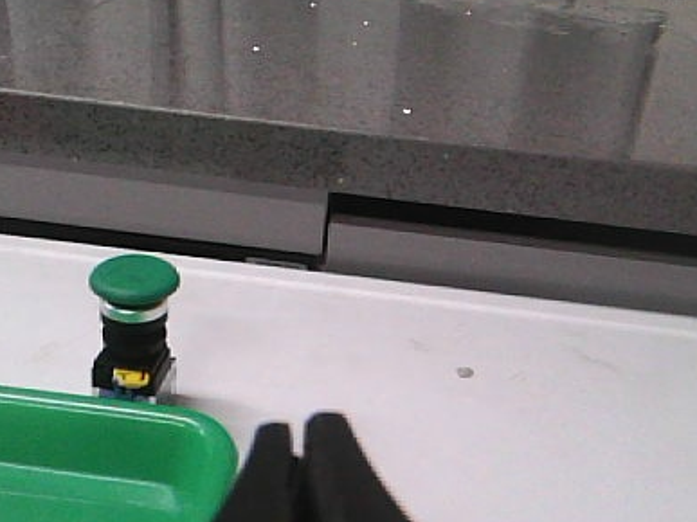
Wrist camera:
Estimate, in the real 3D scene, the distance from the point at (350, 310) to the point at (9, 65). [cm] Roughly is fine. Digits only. 27
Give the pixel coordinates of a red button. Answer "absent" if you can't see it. absent
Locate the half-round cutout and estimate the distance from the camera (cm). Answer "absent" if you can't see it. absent
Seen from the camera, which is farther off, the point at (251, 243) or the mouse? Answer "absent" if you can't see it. absent
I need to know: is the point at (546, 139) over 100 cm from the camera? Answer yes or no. no
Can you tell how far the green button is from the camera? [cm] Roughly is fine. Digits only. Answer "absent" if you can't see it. 37
